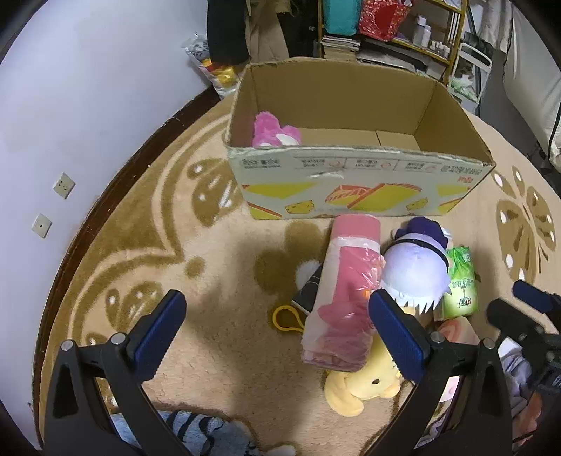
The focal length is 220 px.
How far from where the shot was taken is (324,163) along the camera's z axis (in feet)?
0.47

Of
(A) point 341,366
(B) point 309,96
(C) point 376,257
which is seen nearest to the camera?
(A) point 341,366

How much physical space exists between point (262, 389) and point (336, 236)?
15.5 cm

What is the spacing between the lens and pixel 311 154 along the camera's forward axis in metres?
0.13

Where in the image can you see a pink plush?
(271, 131)

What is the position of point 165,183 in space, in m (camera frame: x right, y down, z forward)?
(-0.161, -0.066, 0.277)

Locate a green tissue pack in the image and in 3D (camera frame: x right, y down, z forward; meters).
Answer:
(459, 280), at (0.183, 0.052, 0.155)

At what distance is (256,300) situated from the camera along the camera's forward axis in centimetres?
19.2

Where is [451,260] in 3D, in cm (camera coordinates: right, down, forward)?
(17.4, 3.1, 16.4)

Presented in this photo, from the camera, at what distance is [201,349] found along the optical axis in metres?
0.17

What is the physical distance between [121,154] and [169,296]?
105.9 cm

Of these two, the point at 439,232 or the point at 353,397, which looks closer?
the point at 353,397

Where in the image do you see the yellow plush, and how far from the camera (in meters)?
(357, 382), 0.127 meters

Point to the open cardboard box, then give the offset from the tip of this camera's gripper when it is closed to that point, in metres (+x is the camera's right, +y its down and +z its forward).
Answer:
(350, 175), offset (0.056, -0.075, 0.024)

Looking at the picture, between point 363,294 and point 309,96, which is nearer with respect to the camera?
point 363,294

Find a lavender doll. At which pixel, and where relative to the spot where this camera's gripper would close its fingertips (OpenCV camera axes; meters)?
(415, 270), offset (0.112, -0.001, 0.017)

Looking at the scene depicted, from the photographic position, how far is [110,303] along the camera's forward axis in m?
0.20

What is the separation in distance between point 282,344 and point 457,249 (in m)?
0.20

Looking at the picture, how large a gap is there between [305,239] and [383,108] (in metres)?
0.20

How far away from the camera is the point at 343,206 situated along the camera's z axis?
0.20 metres

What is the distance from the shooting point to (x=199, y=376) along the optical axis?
161mm

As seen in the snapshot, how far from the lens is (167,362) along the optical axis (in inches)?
6.58

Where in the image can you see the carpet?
[217, 280]
